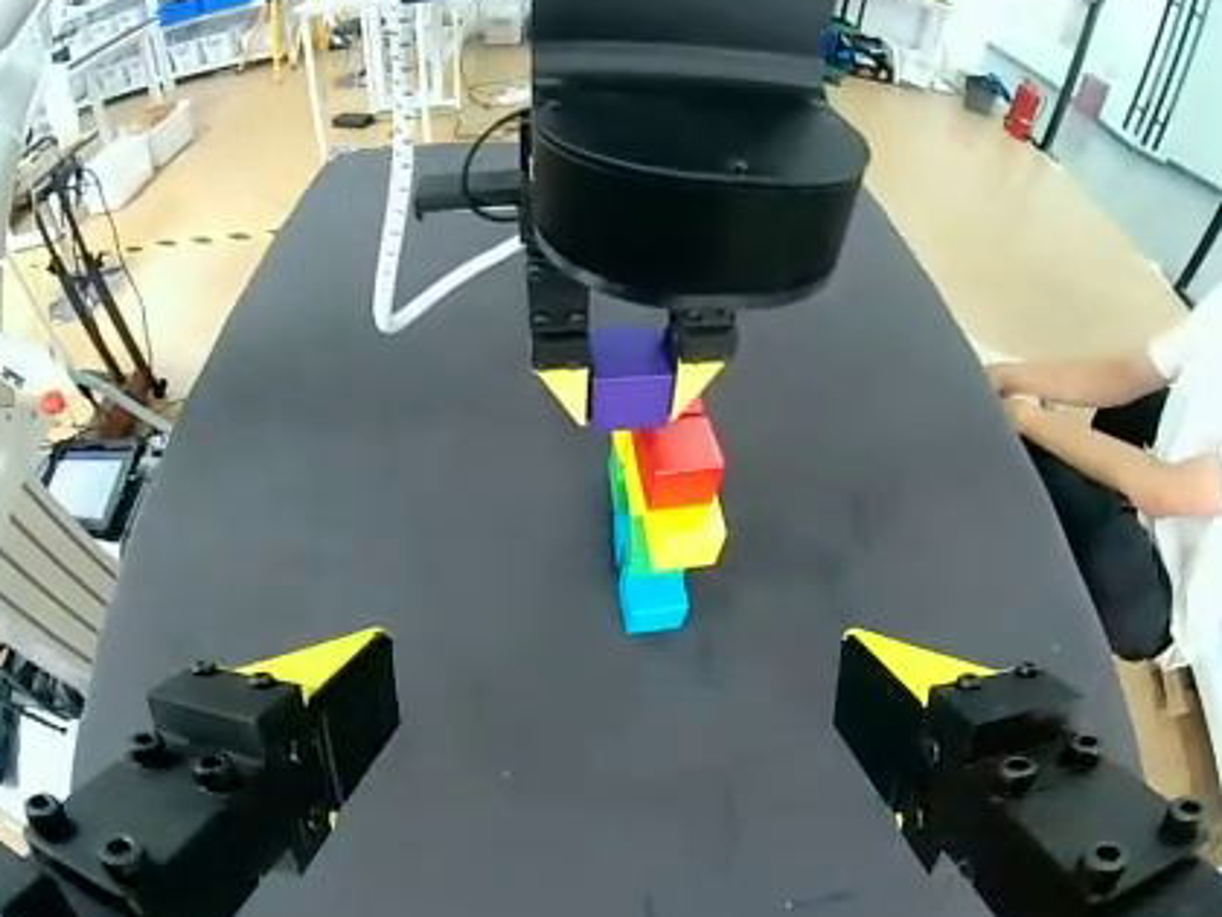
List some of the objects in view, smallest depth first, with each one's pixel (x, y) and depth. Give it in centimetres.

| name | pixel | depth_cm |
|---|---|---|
| yellow block | [309, 668] | 8.1 |
| yellow block | [571, 385] | 23.2 |
| yellow block | [691, 376] | 23.8 |
| red block | [679, 461] | 25.7 |
| yellow block | [693, 537] | 27.1 |
| blue block | [650, 604] | 30.8 |
| red fire extinguisher | [1025, 103] | 313.7 |

